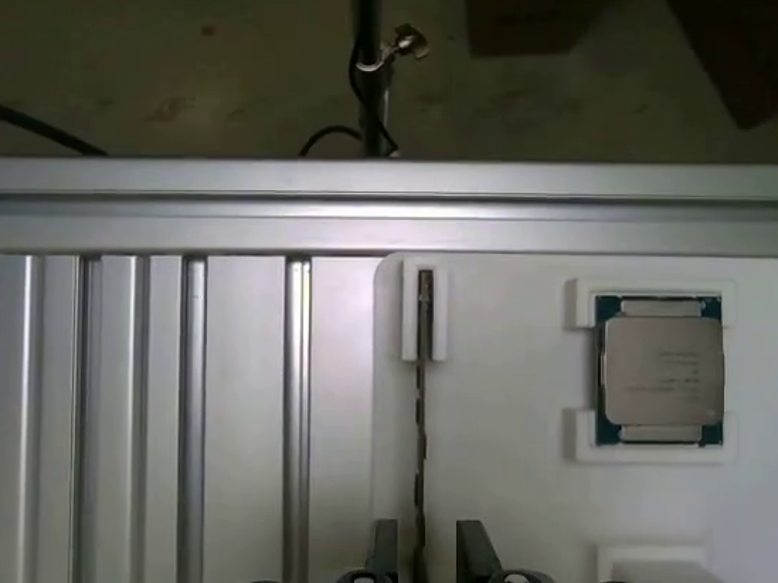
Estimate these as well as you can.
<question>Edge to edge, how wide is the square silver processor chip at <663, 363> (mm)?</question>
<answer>43 mm</answer>
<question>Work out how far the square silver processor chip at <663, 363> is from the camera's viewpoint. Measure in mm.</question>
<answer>194 mm</answer>
